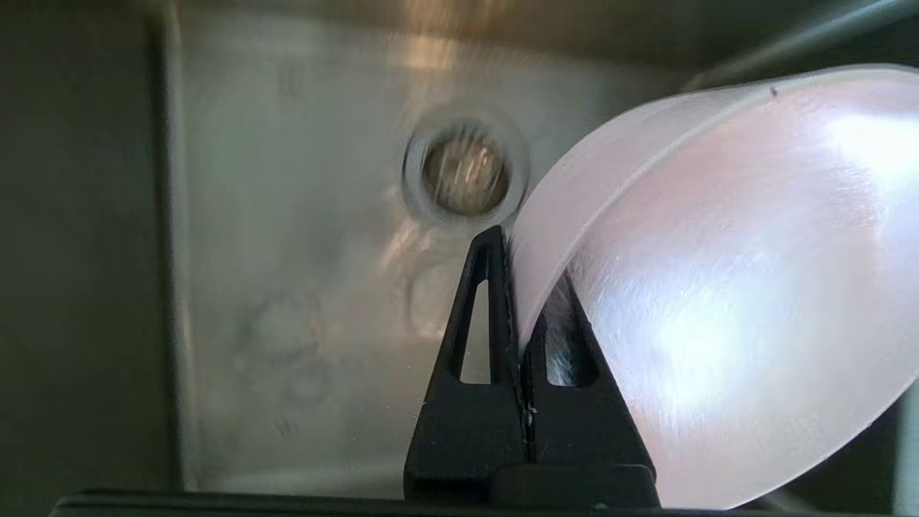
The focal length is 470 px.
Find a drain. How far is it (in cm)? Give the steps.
Location: (464, 173)
Endpoints: (404, 161), (528, 168)
Size in the image = √((528 − 404)² + (168 − 161)²) = 124 px
Real size ≈ 12.2 cm
Depth = focal length × real size ÷ size in the image = 470 × 12.2 ÷ 124 = 46.2 cm
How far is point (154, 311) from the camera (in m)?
0.352
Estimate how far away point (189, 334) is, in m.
0.381
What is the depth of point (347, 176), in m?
0.415
